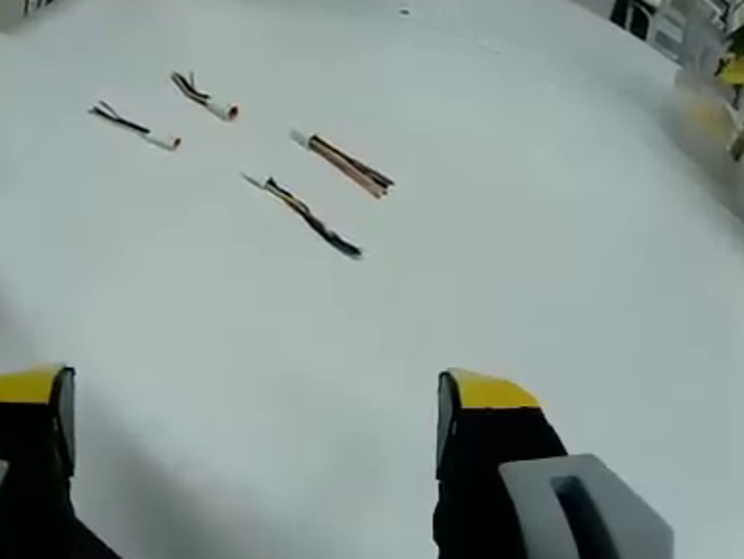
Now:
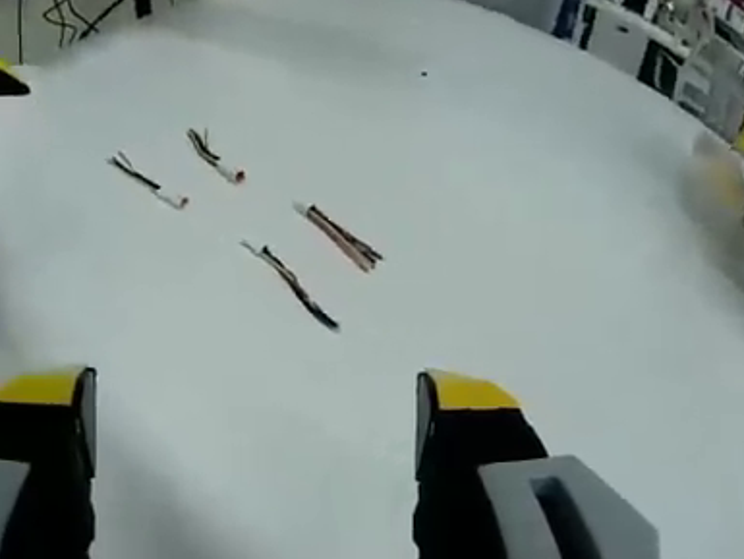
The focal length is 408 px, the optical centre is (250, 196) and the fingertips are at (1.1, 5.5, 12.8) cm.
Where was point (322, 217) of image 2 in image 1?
[327, 146]
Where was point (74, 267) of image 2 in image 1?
[62, 221]
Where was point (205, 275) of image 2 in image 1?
[208, 213]
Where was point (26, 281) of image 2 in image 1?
[10, 243]
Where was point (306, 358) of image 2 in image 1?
[323, 291]
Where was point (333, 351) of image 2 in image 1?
[353, 280]
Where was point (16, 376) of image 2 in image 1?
out of view
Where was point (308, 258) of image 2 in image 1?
[316, 187]
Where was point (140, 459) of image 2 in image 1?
[134, 439]
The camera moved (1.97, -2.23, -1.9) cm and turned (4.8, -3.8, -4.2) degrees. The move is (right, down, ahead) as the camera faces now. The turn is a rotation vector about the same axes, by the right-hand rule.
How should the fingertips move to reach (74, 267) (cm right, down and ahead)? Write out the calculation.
In image 1: (62, 221)
Lens distortion: too large to triangulate
Depth ≈ 26.8 cm
Right of the camera ≈ -12.5 cm
Down from the camera ≈ 5.1 cm
Offset = (right, down, depth) - fingertips = (-12.5, 5.1, 26.8) - (1.1, 5.5, 12.8) = (-13.6, -0.4, 14.0) cm
Between the fingers? no
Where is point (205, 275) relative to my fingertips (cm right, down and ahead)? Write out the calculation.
In image 1: (208, 213)
Lens distortion: small
Without the rotation = (208, 213) rotated by (-4.8, 3.8, 4.2) degrees = (233, 245)
Parallax in y = 245 - 275 = -30 px
Pixels from centre = 245 - 196 = 49 px
Depth = (focal length * move down - pixels from centre * move ahead) / parallax = (408 * (-2.23) - 49 * (-1.9)) / (-30) = (-909.84 - (-93.1)) / (-30) = -816.74 / (-30) = 27.2 cm
Right of the camera = (x - centre x) * depth / focal length = (205 - 250) * 27.2 / 408 = -3.0 cm
Down from the camera = (y - centre y) * depth / focal length = (275 - 196) * 27.2 / 408 = 5.3 cm
Offset = (right, down, depth) - fingertips = (-3.0, 5.3, 27.2) - (1.1, 5.5, 12.8) = (-4.1, -0.2, 14.4) cm
Between the fingers? no
